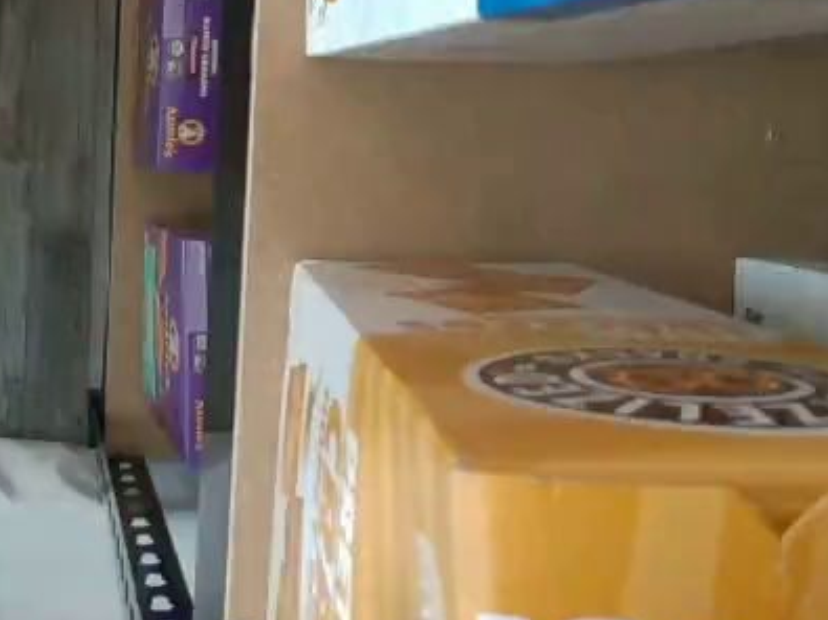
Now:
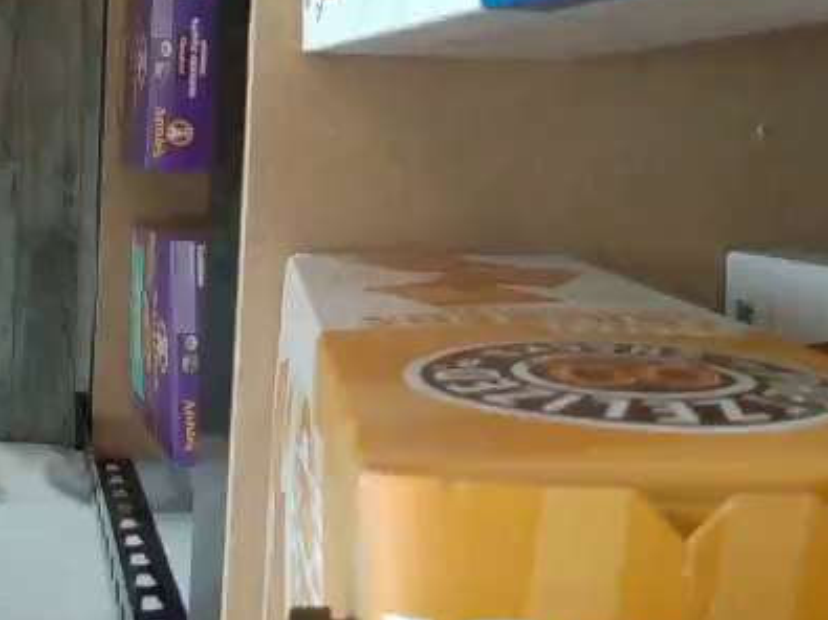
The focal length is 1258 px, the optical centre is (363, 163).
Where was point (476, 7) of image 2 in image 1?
[474, 17]
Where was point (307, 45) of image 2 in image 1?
[310, 49]
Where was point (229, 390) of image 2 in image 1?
[232, 396]
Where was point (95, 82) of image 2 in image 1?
[108, 81]
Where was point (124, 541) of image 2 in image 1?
[135, 540]
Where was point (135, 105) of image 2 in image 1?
[147, 105]
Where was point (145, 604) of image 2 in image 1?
[155, 604]
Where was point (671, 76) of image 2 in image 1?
[679, 81]
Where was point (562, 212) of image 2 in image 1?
[568, 218]
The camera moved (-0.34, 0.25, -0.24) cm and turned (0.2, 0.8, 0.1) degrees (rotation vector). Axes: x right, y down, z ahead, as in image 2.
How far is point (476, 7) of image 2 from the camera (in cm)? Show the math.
Same point in image 1: (474, 17)
Lens distortion: small
Corrected for the turn = (474, 17) rotated by (-0.2, -0.8, -0.1) degrees = (456, 21)
Disparity in x = 456 - 476 = -20 px
Pixels from centre = 456 - 363 = 93 px
Depth = (focal length · move right - pixels from centre · move ahead) / disparity = (1258 · (-0.34) - 93 · (-0.24)) / (-20) = (-427.72 - (-22.32)) / (-20) = -405.4 / (-20) = 20.3 cm
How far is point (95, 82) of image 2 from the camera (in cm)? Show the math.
Same point in image 1: (108, 81)
Lens distortion: small
Corrected for the turn = (108, 81) rotated by (-0.2, -0.8, -0.1) degrees = (90, 86)
Disparity in x = 90 - 95 = -5 px, too small to triangulate
Estimated depth ≈ 102.4 cm
